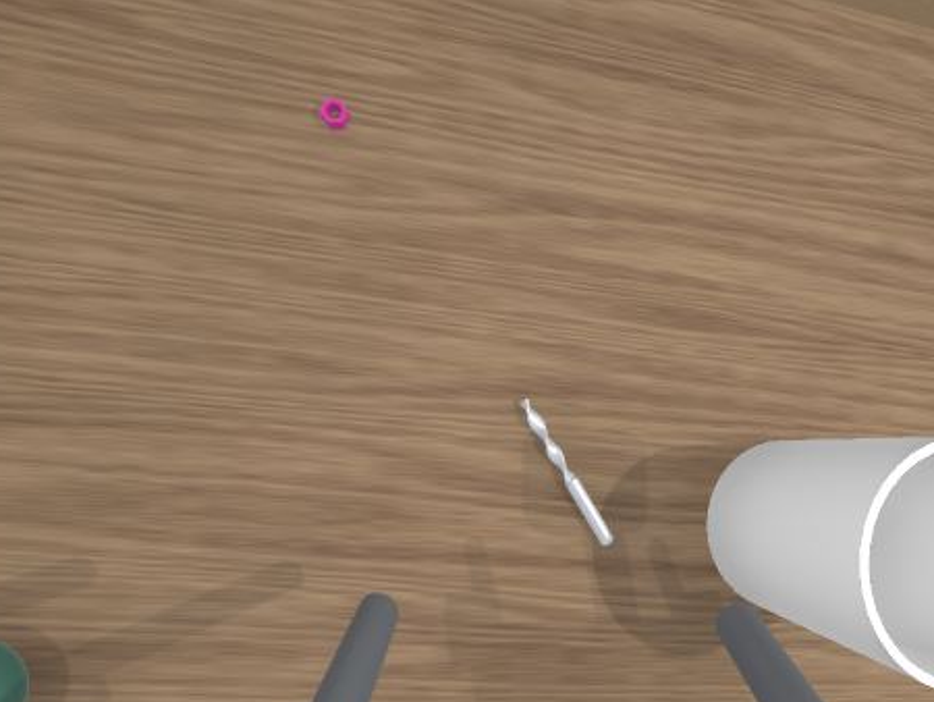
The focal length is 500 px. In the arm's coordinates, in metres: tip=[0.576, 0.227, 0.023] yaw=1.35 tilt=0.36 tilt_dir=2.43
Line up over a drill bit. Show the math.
Drill bit: pixel (569, 478)
Going straight down, the gripper lands at: (484, 525)
Offset right in the image ≈ 0.035 m
Offset up in the image ≈ 0.021 m
Image right, in the arm's axes = (cos(yaw), sin(yaw)) = (cos(1.35), sin(1.35)) = (0.219, 0.976)
Image up, in the arm's axes = (-sin(yaw), cos(yaw)) = (-0.976, 0.219)
Move = offset right × image right + offset up × image up = 0.035 × (0.219, 0.976) + 0.021 × (-0.976, 0.219) = (-0.013, 0.039) m
Goal = tip + move = (0.576, 0.227) + (-0.013, 0.039) = (0.563, 0.266) m
Length of the move = √((-0.013)² + 0.039²) = 0.041 m
Lined up to begin with (within 0.02 m)? 0.041 ≥ 0.02, so no
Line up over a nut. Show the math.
Nut: pixel (335, 106)
Going straight down, the gripper lands at: (484, 525)
Offset right in the image ≈ -0.067 m
Offset up in the image ≈ 0.172 m
Image right, in the arm's axes = (cos(yaw), sin(yaw)) = (cos(1.35), sin(1.35)) = (0.219, 0.976)
Image up, in the arm's axes = (-sin(yaw), cos(yaw)) = (-0.976, 0.219)
Move = offset right × image right + offset up × image up = -0.067 × (0.219, 0.976) + 0.172 × (-0.976, 0.219) = (-0.183, -0.028) m
Goal = tip + move = (0.576, 0.227) + (-0.183, -0.028) = (0.393, 0.199) m
Length of the move = √((-0.183)² + (-0.028)²) = 0.185 m
Lined up to begin with (within 0.02 m)? 0.185 ≥ 0.02, so no
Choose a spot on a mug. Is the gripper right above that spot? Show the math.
Mug: pixel (930, 551)
Going straight down, the gripper lands at: (484, 525)
Offset right in the image ≈ 0.177 m
Offset up in the image ≈ -0.004 m
Image right, in the arm's axes = (cos(yaw), sin(yaw)) = (cos(1.35), sin(1.35)) = (0.219, 0.976)
Image up, in the arm's axes = (-sin(yaw), cos(yaw)) = (-0.976, 0.219)
Move = offset right × image right + offset up × image up = 0.177 × (0.219, 0.976) + (-0.004) × (-0.976, 0.219) = (0.043, 0.172) m
Goal = tip + move = (0.576, 0.227) + (0.043, 0.172) = (0.619, 0.399) m
Length of the move = √(0.043² + 0.172²) = 0.177 m
Lined up (within 0.02 m)? 0.177 ≥ 0.02, so no
